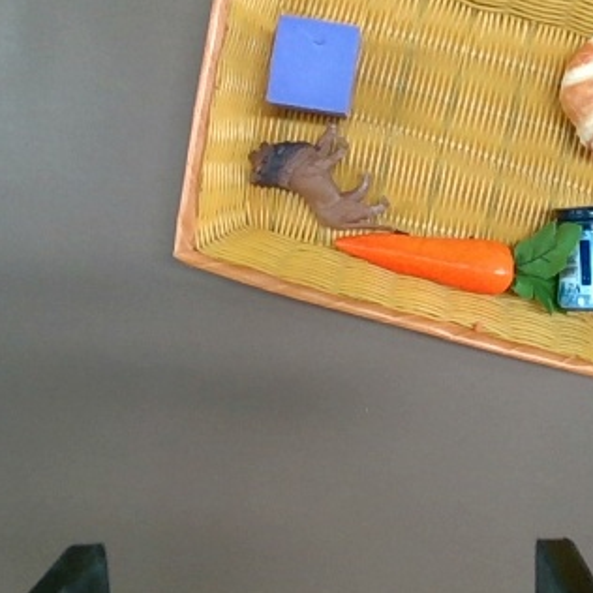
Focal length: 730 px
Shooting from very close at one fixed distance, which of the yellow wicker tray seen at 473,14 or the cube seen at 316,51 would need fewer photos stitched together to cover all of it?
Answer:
The cube
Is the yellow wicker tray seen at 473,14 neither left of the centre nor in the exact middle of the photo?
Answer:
Yes
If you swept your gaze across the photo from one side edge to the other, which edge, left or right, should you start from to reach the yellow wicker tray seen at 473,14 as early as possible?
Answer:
Right
